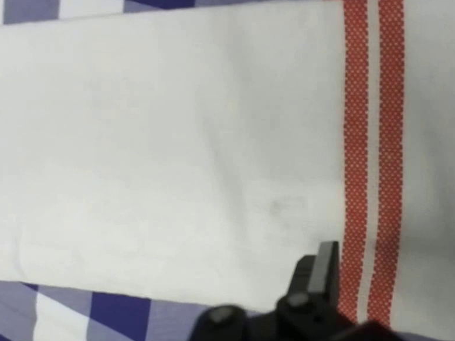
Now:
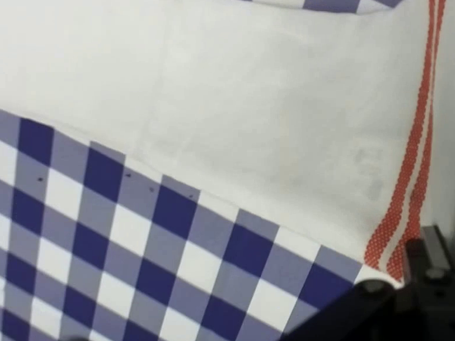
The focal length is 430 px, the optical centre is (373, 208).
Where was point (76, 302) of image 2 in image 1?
out of view
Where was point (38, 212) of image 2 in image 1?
out of view
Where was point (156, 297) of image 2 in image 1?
out of view
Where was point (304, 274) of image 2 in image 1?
out of view
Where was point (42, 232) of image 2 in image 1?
out of view
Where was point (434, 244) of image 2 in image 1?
on the gripper
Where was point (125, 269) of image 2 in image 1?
out of view
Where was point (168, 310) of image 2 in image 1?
out of view
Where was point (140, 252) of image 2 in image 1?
out of view
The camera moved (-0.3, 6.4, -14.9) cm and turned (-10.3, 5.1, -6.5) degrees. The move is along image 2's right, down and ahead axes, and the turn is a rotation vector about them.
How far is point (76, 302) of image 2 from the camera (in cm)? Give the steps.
Match in image 1: out of view, so can't triangulate
Depth ≈ 49.2 cm
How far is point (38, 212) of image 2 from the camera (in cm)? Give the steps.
Match in image 1: out of view, so can't triangulate
Depth ≈ 46.1 cm
